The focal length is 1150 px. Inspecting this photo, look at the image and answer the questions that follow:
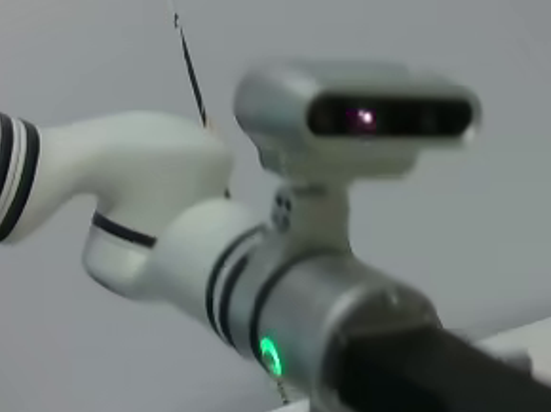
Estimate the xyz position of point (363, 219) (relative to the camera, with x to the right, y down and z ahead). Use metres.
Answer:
(0.069, 0.010, 0.893)

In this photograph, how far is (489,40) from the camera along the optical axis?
0.886 m

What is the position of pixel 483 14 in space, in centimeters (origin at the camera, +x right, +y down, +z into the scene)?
(16.1, -14.9, 88.3)

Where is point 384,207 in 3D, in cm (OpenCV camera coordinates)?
(8.5, 0.2, 89.3)

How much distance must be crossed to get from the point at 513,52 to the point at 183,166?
1.405 ft

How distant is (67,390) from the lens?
0.863 m

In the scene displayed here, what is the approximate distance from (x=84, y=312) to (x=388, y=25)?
1.033 feet

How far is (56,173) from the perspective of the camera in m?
0.521

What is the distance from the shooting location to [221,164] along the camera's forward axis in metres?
0.558

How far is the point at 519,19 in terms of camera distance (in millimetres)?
887

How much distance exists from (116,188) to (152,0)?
34.2cm

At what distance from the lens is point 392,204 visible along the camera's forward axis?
89.4 centimetres

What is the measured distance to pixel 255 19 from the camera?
0.867m

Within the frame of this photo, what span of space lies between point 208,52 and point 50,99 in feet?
0.397

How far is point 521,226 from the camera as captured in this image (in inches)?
35.64

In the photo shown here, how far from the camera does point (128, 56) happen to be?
0.851 m

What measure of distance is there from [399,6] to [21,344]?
379 mm

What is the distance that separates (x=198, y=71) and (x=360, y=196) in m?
0.157
